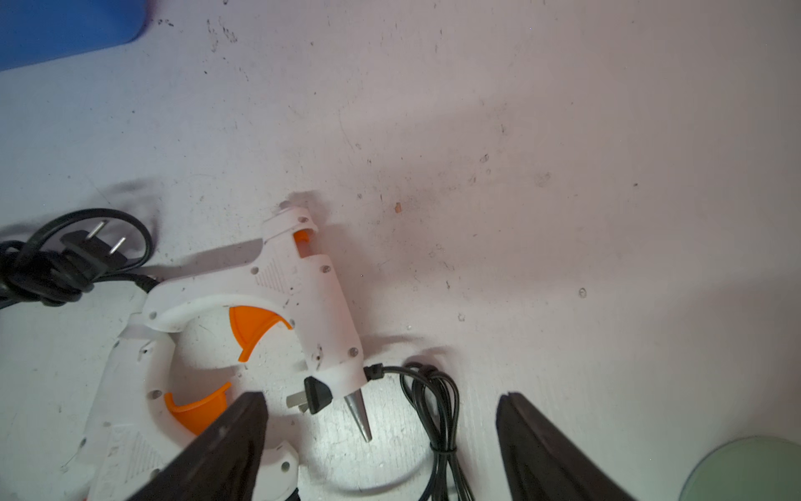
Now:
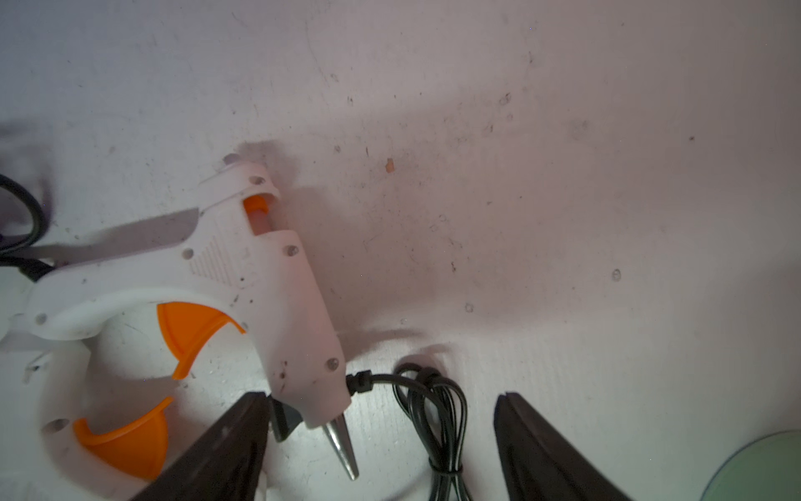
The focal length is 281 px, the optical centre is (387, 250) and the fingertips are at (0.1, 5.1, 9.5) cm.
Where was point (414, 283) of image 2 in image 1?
[417, 297]
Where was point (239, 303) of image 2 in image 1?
[289, 305]
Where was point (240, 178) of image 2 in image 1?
[291, 218]
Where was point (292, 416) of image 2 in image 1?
[323, 393]
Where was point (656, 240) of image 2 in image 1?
[614, 265]
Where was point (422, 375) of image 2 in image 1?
[423, 370]
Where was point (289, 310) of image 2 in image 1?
[324, 310]
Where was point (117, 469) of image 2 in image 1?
[190, 431]
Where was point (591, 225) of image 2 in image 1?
[558, 252]
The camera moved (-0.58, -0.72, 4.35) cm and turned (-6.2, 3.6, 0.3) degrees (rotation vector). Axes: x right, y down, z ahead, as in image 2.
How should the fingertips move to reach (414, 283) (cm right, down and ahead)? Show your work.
Same point in image 1: (417, 297)
Lens distortion: small, but non-square pixels can throw off triangulation
Depth by eye ≈ 14.3 cm
Right of the camera = (x - centre x) · depth / focal length = (414 - 387) · 14.3 / 281 = 1.4 cm
Down from the camera = (y - centre y) · depth / focal length = (283 - 250) · 14.3 / 281 = 1.7 cm
Offset = (right, down, depth) - fingertips = (1.4, 1.7, 14.3) - (0.1, 5.1, 9.5) = (1.3, -3.4, 4.8) cm
Is that point where the fingertips would close? no
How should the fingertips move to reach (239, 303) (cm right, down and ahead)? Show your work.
Same point in image 1: (289, 305)
Lens distortion: small
Without the rotation = (289, 305) rotated by (6.2, -3.6, -0.3) degrees = (271, 275)
Shift in x = 271 - 239 = 32 px
Pixels from centre = 271 - 387 = -116 px
Depth = (focal length · move right - pixels from centre · move ahead) / shift = (281 · (-0.58) - (-116) · 4.35) / 32 = (-162.98 - (-504.6)) / 32 = 341.62 / 32 = 10.7 cm
Right of the camera = (x - centre x) · depth / focal length = (239 - 387) · 10.7 / 281 = -5.6 cm
Down from the camera = (y - centre y) · depth / focal length = (303 - 250) · 10.7 / 281 = 2.0 cm
Offset = (right, down, depth) - fingertips = (-5.6, 2.0, 10.7) - (0.1, 5.1, 9.5) = (-5.7, -3.1, 1.2) cm
Is that point where the fingertips would close? no
